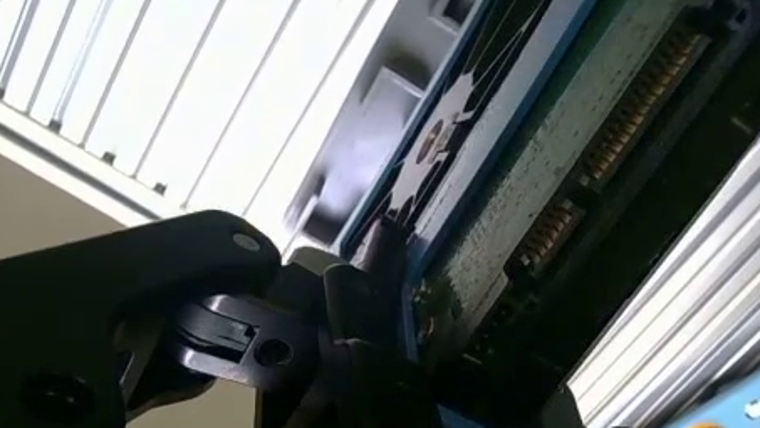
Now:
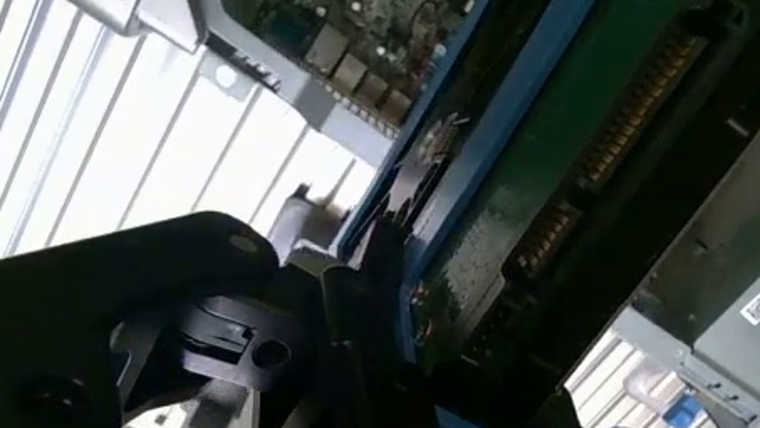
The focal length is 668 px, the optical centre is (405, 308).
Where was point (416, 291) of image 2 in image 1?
moved
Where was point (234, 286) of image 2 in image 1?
on the gripper
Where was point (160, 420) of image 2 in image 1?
hidden
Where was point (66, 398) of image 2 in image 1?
on the gripper
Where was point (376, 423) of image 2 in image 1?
on the gripper
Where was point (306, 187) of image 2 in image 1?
out of view
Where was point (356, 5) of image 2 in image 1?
out of view
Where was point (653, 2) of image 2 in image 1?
on the gripper
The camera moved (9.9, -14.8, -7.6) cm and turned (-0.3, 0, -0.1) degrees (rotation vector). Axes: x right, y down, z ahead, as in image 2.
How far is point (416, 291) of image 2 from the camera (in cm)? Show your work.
Match in image 1: it moved, so can't triangulate
Estimated depth ≈ 13.2 cm
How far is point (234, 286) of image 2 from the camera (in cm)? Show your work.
Match in image 1: it moves with the camera, so can't triangulate
Estimated depth ≈ 10.5 cm
